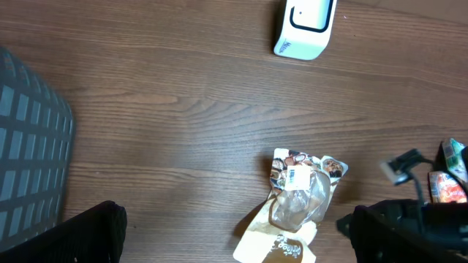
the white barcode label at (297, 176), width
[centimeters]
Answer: 3.8
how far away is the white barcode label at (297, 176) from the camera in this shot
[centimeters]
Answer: 38.7
